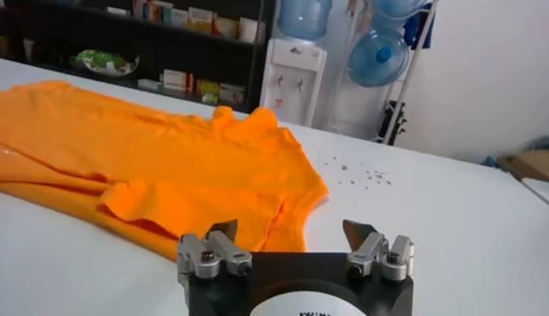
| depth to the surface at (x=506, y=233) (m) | 0.359 |
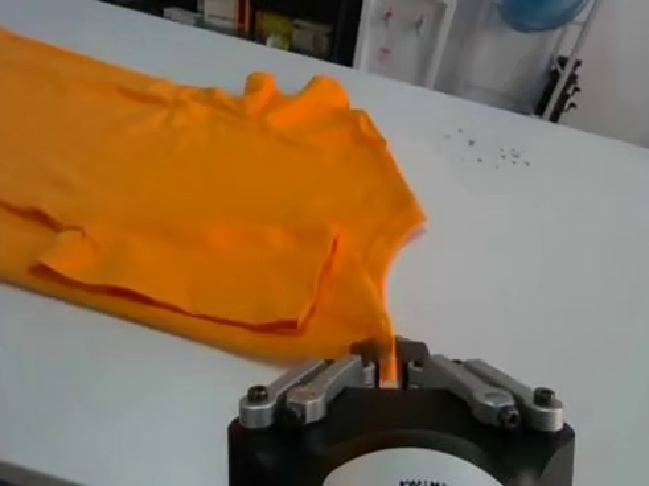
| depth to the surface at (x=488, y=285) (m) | 0.319 |
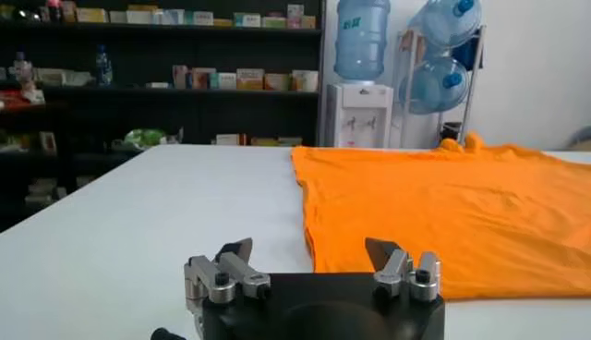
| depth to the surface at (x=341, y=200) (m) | 0.404 |
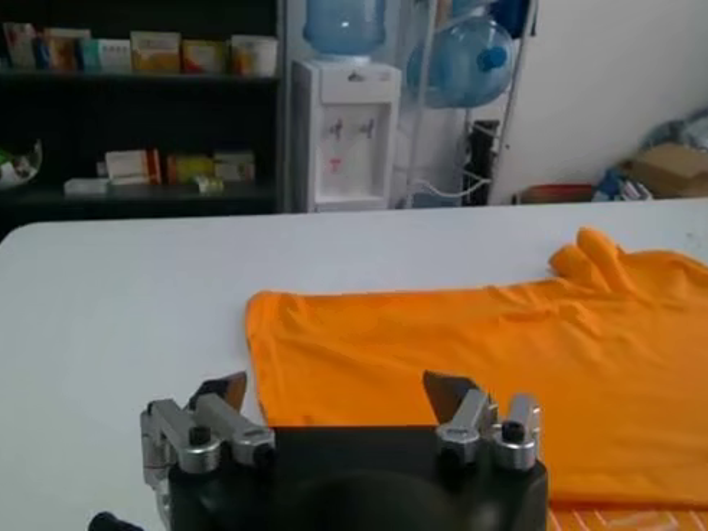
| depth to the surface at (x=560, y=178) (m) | 2.299 |
